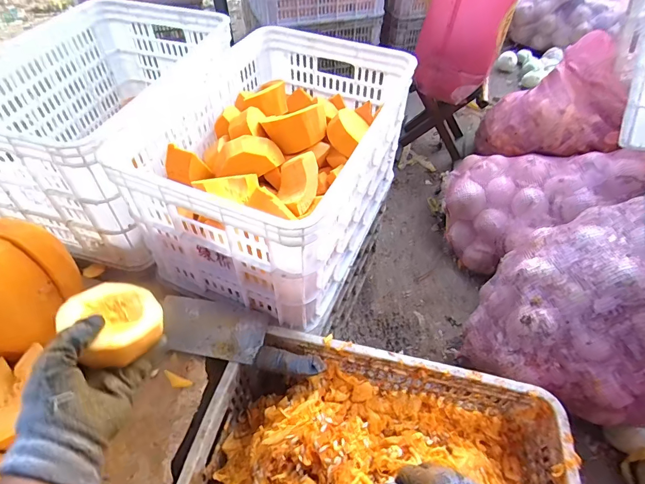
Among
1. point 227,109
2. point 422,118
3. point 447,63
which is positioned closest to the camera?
point 227,109

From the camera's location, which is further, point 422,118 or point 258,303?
point 422,118

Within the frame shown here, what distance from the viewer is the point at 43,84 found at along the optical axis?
824 mm

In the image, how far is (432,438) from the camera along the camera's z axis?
0.626 m

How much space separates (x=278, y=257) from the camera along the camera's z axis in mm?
535

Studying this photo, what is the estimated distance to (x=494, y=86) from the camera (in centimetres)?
204.4

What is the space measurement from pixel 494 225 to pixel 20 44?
1127 millimetres

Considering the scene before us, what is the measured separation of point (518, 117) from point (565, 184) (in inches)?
12.38

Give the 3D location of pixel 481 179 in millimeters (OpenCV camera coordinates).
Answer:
(440, -172, 1087)

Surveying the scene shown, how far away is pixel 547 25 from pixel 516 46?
0.544 ft

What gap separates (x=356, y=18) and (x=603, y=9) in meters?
1.335

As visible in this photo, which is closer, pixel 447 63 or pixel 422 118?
pixel 447 63

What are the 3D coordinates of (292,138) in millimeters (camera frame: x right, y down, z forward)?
(-56, -194, 733)

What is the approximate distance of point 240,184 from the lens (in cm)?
65.0

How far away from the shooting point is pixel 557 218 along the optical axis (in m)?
0.982

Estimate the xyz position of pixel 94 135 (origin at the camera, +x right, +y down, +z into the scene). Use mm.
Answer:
(-335, -156, 575)

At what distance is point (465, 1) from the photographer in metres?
0.995

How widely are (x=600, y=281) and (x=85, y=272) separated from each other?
3.140 feet

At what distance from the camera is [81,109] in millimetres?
923

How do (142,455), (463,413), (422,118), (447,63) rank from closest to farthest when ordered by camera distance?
(142,455) < (463,413) < (447,63) < (422,118)

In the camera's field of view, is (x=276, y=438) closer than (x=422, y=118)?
Yes

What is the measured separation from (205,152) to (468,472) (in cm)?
70.2

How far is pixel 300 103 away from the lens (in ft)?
2.807
